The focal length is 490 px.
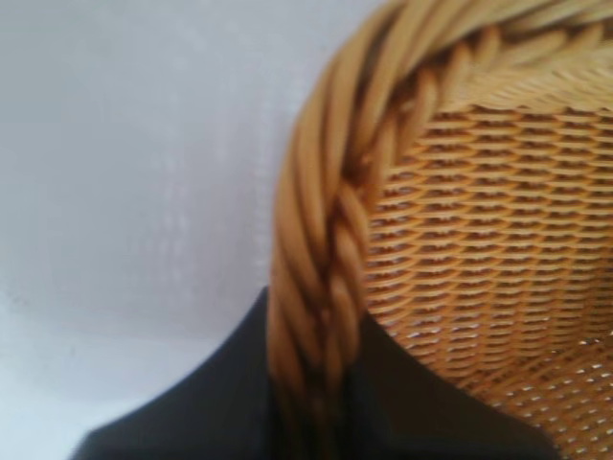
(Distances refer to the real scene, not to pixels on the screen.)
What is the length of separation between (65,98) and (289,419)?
0.126 metres

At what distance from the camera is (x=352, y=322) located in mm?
97

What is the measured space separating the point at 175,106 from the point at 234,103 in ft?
0.066

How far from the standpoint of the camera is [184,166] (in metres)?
0.178

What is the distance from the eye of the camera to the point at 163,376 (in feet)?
0.683

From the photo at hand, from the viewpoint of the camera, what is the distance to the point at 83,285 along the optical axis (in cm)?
18.3

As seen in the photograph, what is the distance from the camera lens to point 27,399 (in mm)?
193

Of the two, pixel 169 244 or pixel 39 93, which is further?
pixel 169 244

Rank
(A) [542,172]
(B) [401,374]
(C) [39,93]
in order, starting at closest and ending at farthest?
(B) [401,374]
(C) [39,93]
(A) [542,172]

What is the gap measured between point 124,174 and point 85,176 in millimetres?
12

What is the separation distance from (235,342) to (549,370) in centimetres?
17.6

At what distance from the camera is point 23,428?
0.197 m

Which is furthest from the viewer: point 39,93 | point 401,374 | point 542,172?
point 542,172

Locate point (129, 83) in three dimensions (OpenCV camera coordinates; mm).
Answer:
(-60, -44, 162)

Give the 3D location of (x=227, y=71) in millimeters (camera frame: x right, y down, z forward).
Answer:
(-29, -50, 171)

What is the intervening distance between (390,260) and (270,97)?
2.86 inches

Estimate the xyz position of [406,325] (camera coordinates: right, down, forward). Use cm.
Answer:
(3.6, 4.1, 18.8)

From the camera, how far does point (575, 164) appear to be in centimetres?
18.7

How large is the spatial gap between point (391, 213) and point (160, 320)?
0.101 m

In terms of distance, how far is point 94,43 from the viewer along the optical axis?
0.155m

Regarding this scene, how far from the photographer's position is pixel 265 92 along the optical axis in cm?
17.7

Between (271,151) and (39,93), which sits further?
(271,151)

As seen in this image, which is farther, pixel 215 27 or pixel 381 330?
pixel 215 27
